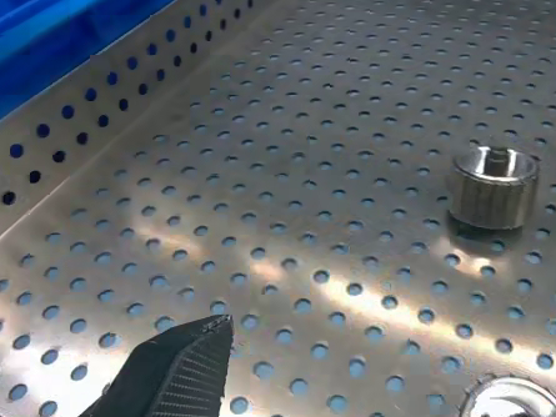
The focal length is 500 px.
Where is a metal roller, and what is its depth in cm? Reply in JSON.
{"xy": [492, 181], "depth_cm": 21.0}
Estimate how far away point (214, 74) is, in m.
0.315
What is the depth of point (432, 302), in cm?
21.2
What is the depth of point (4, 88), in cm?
22.4
